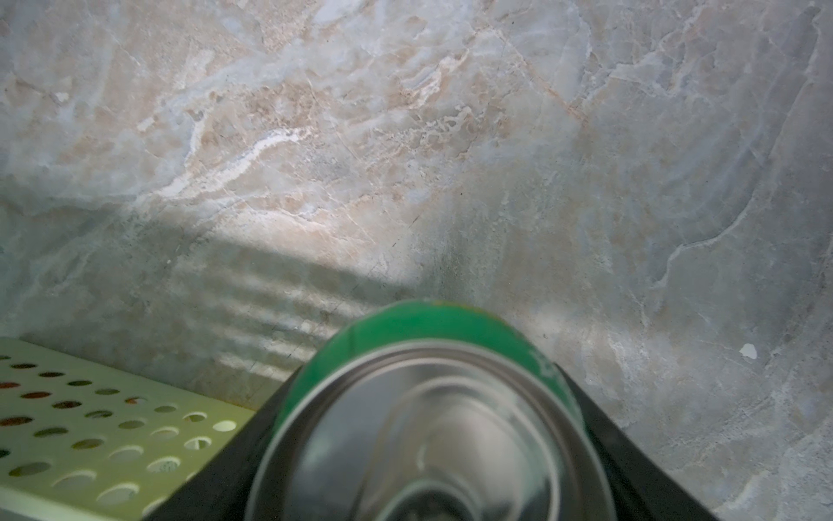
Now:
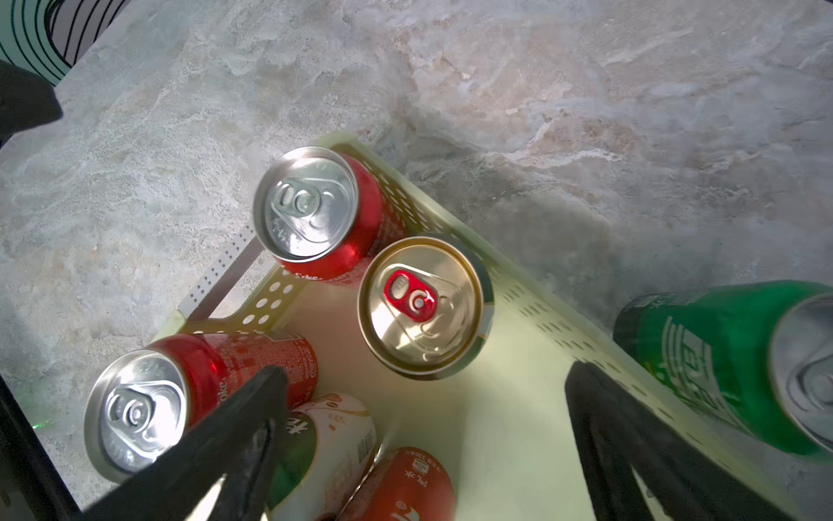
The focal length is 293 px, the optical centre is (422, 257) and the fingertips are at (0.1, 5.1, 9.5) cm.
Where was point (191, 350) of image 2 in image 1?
out of view
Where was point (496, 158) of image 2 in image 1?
[151, 203]
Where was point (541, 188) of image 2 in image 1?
[224, 219]
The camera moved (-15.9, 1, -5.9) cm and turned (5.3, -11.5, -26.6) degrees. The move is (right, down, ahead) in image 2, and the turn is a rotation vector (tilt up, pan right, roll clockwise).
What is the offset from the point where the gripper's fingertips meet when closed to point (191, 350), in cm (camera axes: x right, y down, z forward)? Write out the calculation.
In image 1: out of view, so can't triangulate
Depth ≈ 14.0 cm
Right of the camera ≈ -11.1 cm
Down from the camera ≈ 4.2 cm
Offset = (right, down, depth) - fingertips = (-11.1, 4.2, 14.0) - (0.1, 5.1, 9.5) = (-11.2, -0.9, 4.5) cm
Between the fingers? no
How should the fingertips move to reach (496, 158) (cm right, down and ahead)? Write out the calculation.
In image 1: (151, 203)
Lens distortion: small
Corrected for the turn = (151, 203) rotated by (-5.3, 11.5, 26.6) degrees = (284, 150)
Disparity in x = 284 - 496 = -212 px
Pixels from centre = 284 - 422 = -138 px
Depth = (focal length × move right - pixels from centre × move ahead) / disparity = (293 × (-15.9) - (-138) × (-5.9)) / (-212) = (-4658.7 - 814.2) / (-212) = -5472.9 / (-212) = 25.8 cm
Right of the camera ≈ 6.5 cm
Down from the camera ≈ -8.1 cm
Offset = (right, down, depth) - fingertips = (6.5, -8.1, 25.8) - (0.1, 5.1, 9.5) = (6.4, -13.2, 16.3) cm
Between the fingers? no
